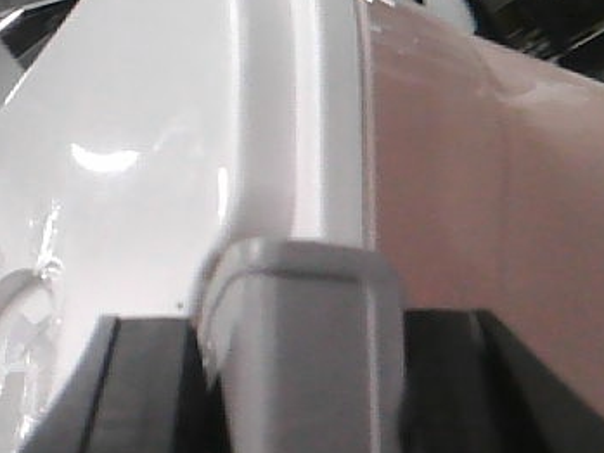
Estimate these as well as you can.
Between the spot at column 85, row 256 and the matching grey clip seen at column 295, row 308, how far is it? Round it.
Approximately 11 centimetres

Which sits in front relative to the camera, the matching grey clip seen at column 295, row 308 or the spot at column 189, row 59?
The matching grey clip seen at column 295, row 308

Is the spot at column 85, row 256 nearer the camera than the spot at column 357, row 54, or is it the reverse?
The spot at column 357, row 54

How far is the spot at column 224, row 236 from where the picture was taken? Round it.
Approximately 14 centimetres

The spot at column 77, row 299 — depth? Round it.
Approximately 20 centimetres

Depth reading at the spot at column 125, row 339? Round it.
Approximately 10 centimetres

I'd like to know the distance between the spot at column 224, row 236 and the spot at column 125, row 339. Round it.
Approximately 4 centimetres

